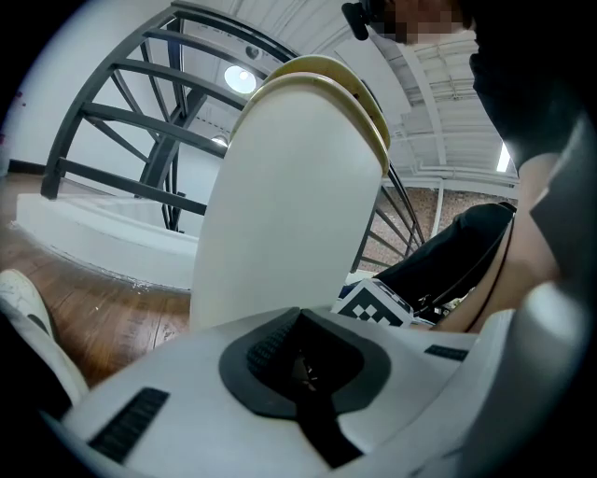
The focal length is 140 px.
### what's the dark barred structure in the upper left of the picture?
It's a dark railing with several bars.

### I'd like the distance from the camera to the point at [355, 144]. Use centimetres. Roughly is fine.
15 cm

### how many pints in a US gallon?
8 pints

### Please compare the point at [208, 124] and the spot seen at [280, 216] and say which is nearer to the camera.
the spot seen at [280, 216]

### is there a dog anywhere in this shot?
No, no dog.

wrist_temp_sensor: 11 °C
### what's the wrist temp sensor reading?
The wrist temperature sensor reads 11 °C.

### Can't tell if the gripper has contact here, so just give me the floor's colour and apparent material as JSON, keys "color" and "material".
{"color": "brown", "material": "wood"}

